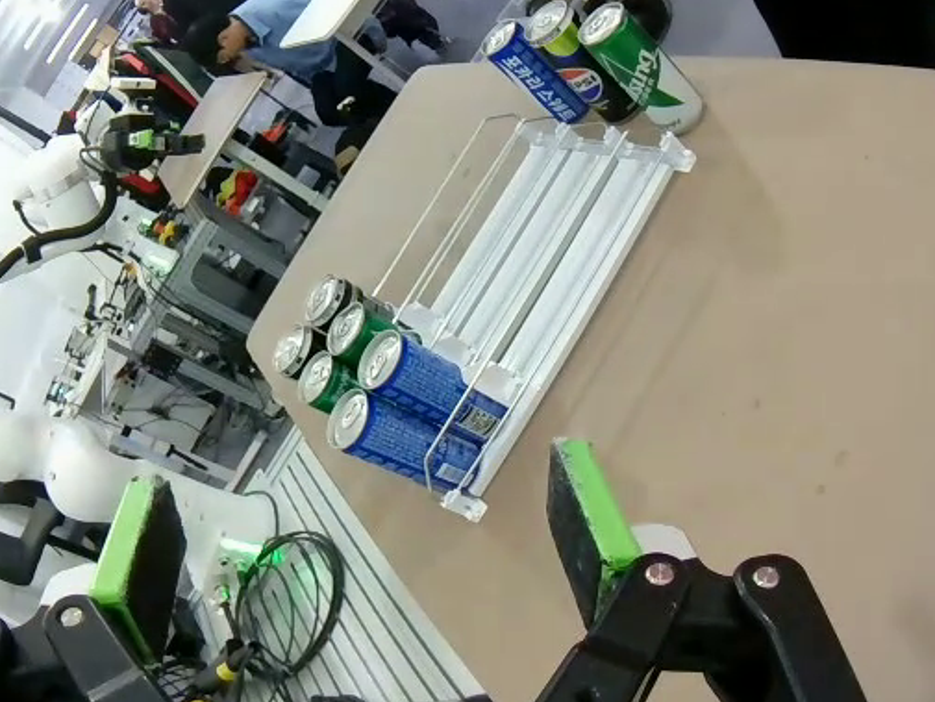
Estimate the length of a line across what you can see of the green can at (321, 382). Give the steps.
Real span ≈ 4.8 cm
Edge pixels: (304, 398), (343, 364)
Span in the image = √((343 - 304)² + (398 - 364)²) = 52 px
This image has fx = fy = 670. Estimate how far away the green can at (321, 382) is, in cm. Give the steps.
Distance = focal length · real span / span in the image = 670 · 4.8 / 52 = 61.8 cm
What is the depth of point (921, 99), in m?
0.398
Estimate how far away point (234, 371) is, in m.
3.101
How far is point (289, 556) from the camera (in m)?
0.979
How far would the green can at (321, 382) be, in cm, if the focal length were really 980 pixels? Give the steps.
Distance = focal length · real span / span in the image = 980 · 4.8 / 52 = 90.5 cm
